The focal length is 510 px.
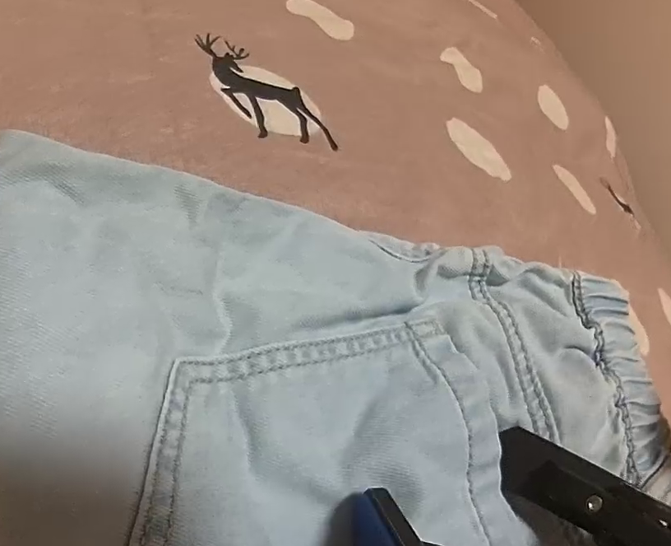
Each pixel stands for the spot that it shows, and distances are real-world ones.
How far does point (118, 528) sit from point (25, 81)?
0.632ft

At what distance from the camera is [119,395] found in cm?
9.4

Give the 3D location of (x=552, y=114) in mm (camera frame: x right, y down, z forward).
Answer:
(308, -225, 638)

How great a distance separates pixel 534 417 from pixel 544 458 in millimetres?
21

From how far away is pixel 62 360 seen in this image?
0.09 metres

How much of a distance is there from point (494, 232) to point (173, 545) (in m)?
0.28

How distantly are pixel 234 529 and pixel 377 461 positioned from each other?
0.04 meters

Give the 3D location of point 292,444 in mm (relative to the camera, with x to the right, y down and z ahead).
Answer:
(-9, 39, 112)

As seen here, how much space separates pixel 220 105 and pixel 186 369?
6.79 inches

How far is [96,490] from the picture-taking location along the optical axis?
82mm

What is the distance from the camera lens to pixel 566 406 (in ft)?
0.53

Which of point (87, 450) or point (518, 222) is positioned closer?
point (87, 450)

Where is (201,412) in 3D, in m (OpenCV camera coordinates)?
(-0.028, 0.030, 0.103)

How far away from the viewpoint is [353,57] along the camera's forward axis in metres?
0.39

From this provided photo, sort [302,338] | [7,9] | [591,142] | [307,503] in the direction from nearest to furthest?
[307,503], [302,338], [7,9], [591,142]

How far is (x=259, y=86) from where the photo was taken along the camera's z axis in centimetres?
27.5

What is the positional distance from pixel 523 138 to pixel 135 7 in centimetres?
39.6

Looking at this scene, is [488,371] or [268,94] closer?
[488,371]

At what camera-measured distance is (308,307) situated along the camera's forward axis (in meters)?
0.14

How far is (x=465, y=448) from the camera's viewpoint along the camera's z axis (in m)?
0.13

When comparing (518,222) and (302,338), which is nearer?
(302,338)

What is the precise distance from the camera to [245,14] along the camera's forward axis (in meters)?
0.34

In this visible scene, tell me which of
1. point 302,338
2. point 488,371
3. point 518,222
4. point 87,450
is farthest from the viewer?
point 518,222
